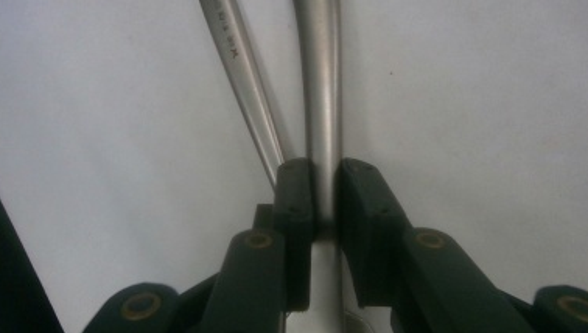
What's the depth to pixel <321, 308> in m?
=> 0.092 m
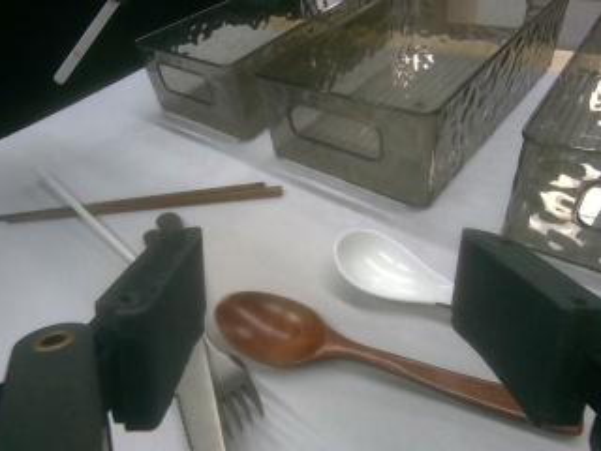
What's the depth to pixel <519, 79> in m?
=> 0.341 m
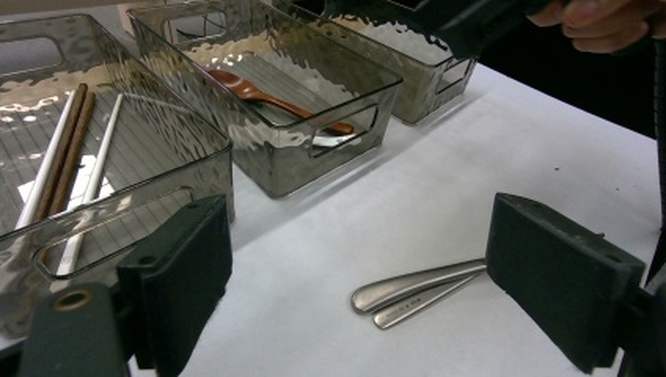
What's the depth to pixel <534, 288> in m?
=> 0.081 m
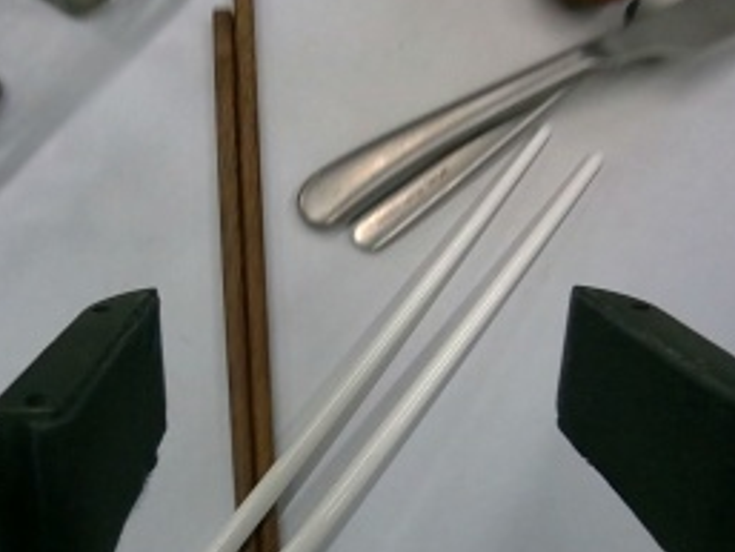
What's the depth to pixel <344, 10> in m?
=> 0.227 m
